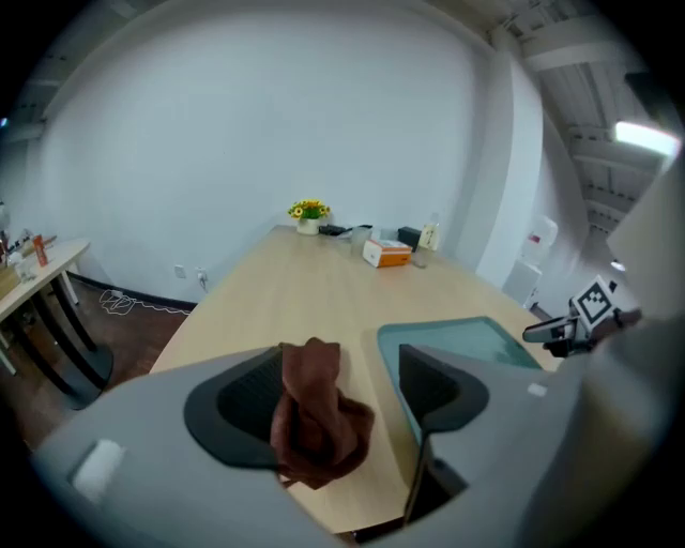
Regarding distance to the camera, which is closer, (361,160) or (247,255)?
(247,255)

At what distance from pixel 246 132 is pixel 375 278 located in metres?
0.951

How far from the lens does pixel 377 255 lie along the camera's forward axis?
51.5 centimetres

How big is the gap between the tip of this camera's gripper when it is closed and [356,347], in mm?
141

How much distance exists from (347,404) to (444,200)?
123.0 centimetres

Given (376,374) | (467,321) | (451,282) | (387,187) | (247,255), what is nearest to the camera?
(376,374)

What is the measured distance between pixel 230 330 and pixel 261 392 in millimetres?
207

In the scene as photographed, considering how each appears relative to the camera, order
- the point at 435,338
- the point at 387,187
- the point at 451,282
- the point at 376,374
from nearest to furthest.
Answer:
the point at 376,374 → the point at 435,338 → the point at 451,282 → the point at 387,187

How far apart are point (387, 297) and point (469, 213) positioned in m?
1.168

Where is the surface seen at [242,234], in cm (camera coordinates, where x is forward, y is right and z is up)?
(85.1, -58.7, 21.0)

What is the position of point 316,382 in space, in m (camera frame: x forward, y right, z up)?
(0.124, -0.023, -0.098)

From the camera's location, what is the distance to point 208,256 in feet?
2.841

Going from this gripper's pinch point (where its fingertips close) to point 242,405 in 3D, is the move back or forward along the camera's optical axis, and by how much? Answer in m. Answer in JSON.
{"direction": "back", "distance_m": 0.064}

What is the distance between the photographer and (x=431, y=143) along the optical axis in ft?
2.500

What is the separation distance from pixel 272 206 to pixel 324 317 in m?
0.771

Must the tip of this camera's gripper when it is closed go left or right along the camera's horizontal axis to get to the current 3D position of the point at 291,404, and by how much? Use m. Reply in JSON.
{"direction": "left", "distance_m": 0.052}

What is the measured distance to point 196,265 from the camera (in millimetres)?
875

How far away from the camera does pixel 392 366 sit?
0.677 feet

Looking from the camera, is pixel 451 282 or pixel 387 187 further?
pixel 387 187

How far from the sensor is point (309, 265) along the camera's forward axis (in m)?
0.463

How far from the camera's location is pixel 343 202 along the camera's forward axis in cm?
86.7

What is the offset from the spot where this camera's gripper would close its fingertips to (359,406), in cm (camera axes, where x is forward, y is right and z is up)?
(3.6, 1.1, -9.6)

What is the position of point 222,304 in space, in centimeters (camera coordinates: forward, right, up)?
(25.5, -22.2, -6.3)

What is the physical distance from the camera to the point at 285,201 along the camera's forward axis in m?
0.813

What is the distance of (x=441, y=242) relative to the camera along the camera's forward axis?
1091 millimetres

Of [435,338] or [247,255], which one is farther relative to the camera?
[247,255]

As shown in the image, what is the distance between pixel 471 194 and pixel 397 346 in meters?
1.321
